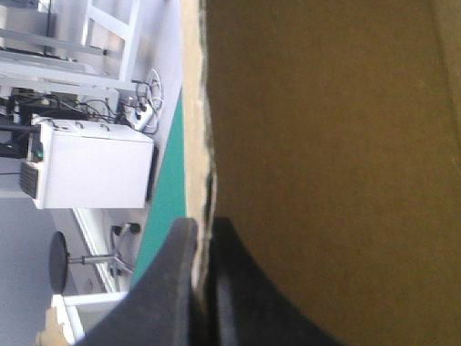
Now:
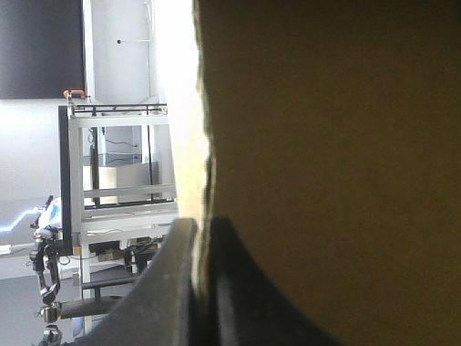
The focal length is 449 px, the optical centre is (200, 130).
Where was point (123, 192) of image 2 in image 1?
[12, 35]
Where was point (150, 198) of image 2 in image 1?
[42, 52]
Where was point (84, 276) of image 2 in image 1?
out of view
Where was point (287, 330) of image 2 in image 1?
on the gripper
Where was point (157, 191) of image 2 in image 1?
[51, 45]
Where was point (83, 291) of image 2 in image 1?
out of view
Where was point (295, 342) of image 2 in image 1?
on the gripper
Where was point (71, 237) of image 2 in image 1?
out of view
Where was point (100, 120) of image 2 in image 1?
out of view
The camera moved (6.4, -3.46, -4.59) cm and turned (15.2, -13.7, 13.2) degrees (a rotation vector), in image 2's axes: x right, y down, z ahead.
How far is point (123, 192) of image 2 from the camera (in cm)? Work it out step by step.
In image 1: (12, 35)
Lens distortion: small
Without the rotation = (12, 35) rotated by (-15.2, 13.7, -13.2) degrees = (128, 187)
Shift in x = 128 - 123 = 5 px, too small to triangulate
Depth by eye ≈ 355.2 cm
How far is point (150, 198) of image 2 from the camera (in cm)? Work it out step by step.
In image 1: (42, 52)
Lens distortion: small
Without the rotation = (42, 52) rotated by (-15.2, 13.7, -13.2) degrees = (156, 197)
Shift in x = 156 - 150 = 6 px, too small to triangulate
Depth by eye ≈ 362.8 cm
